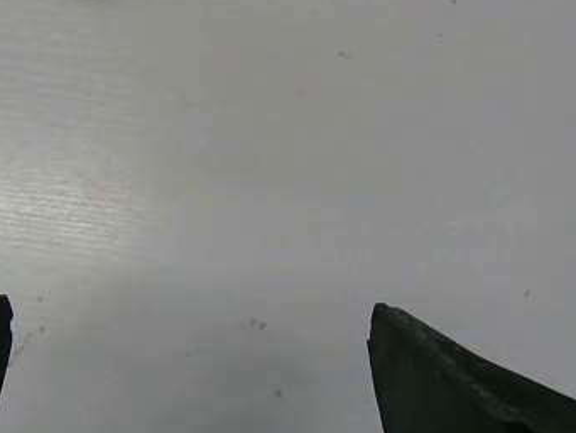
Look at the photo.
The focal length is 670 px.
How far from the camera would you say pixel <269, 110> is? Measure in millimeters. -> It's 376mm away.
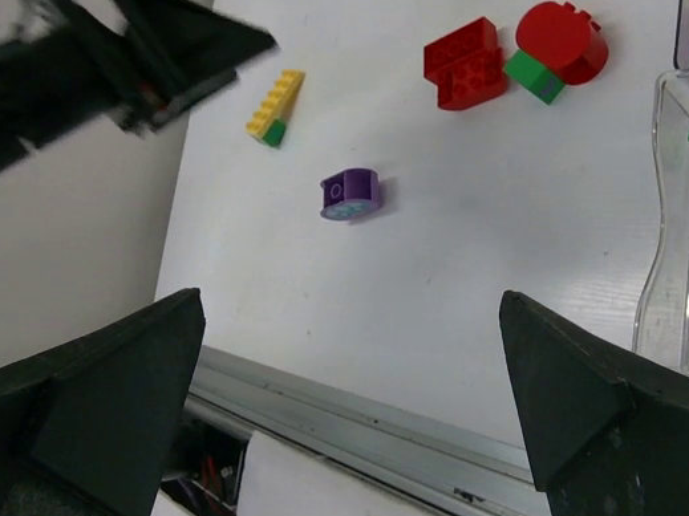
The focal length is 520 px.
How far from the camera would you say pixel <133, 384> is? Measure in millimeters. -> It's 110mm away.
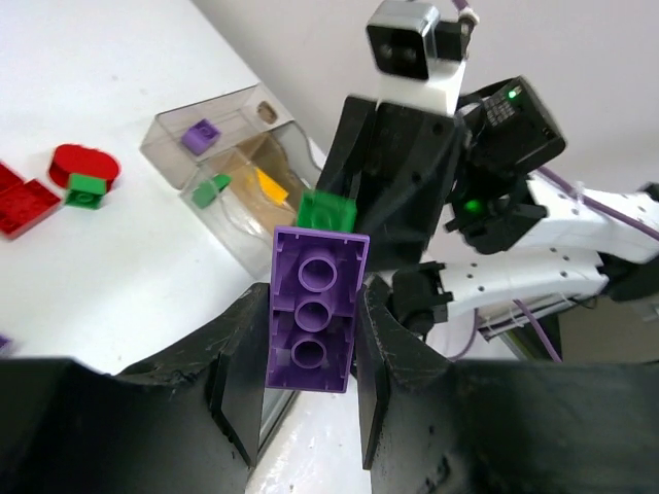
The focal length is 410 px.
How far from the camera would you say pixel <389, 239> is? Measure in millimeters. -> It's 251mm away.
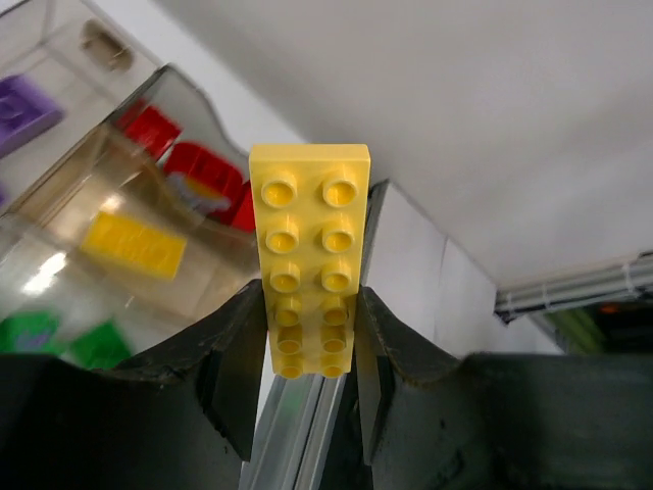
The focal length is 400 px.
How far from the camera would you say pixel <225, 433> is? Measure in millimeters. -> It's 87mm away.
